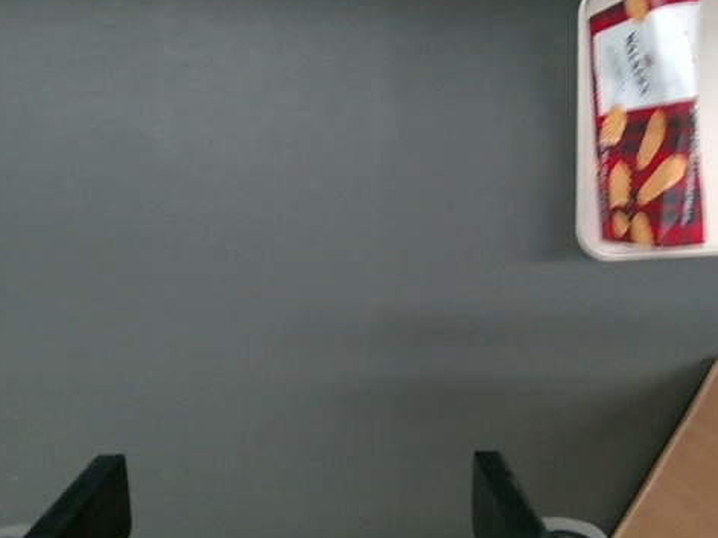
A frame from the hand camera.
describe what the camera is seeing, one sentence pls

A plain grey surface with a red and white Walkers packet in a pale tray at the top right, a brown board-like edge at the lower right, and two dark gripper fingers at the bottom.

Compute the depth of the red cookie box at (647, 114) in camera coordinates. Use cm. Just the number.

51.5

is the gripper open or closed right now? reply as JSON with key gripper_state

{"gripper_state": "open"}

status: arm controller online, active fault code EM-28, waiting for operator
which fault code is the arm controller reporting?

Fault code EM-28

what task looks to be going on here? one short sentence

It looks like a pick-and-place job, though nothing is being grasped yet.

